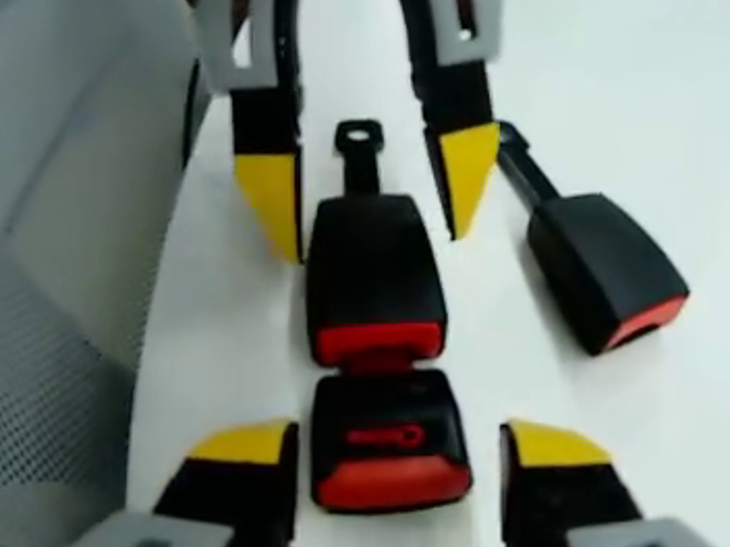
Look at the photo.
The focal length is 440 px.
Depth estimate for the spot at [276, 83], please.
12.4 centimeters
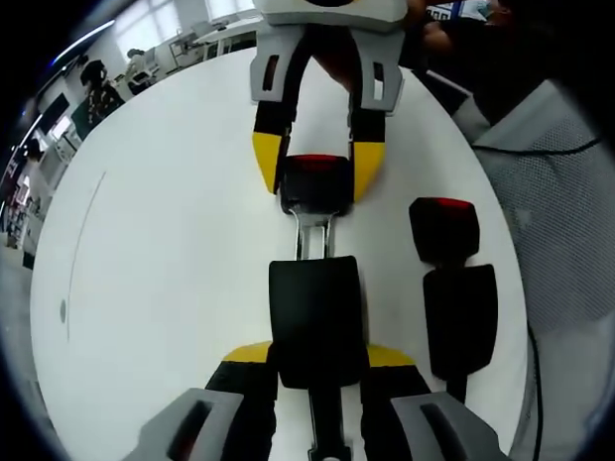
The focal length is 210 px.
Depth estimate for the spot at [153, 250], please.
15.2 centimeters
